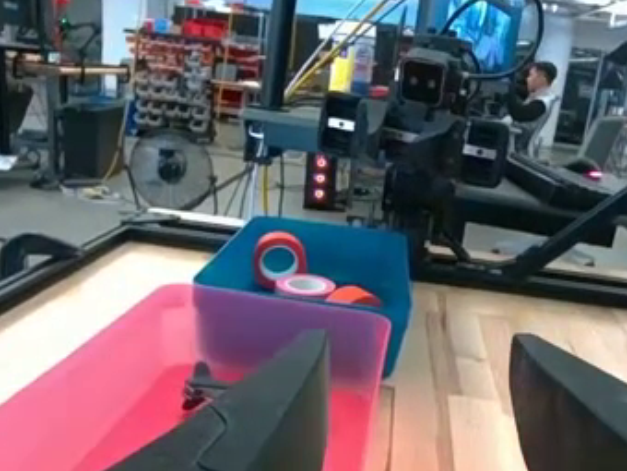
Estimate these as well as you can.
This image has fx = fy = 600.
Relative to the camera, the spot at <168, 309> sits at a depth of 431 millimeters.
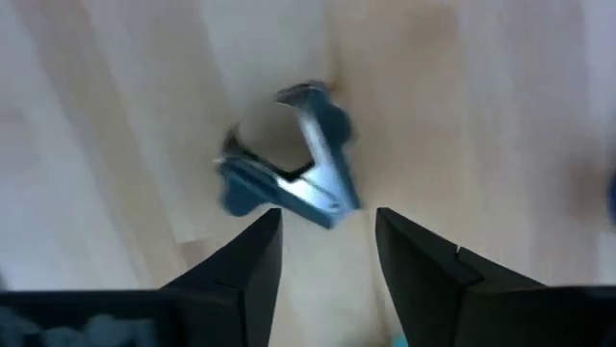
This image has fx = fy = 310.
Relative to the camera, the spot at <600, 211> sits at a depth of 122 millimeters.
